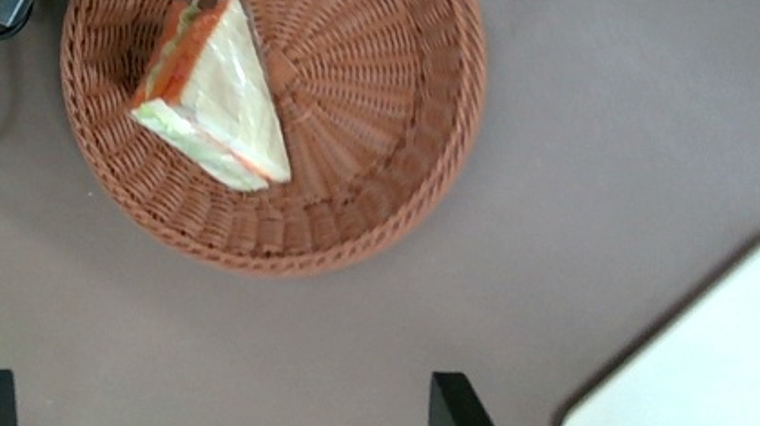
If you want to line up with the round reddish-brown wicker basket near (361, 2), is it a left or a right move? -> Going by the photo, right.
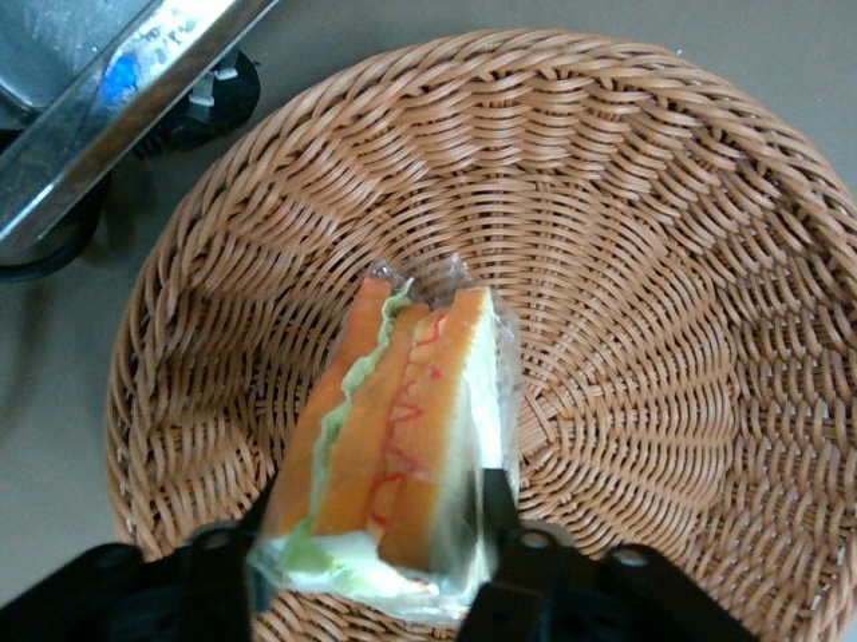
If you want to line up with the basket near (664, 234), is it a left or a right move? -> Going by the photo, right.
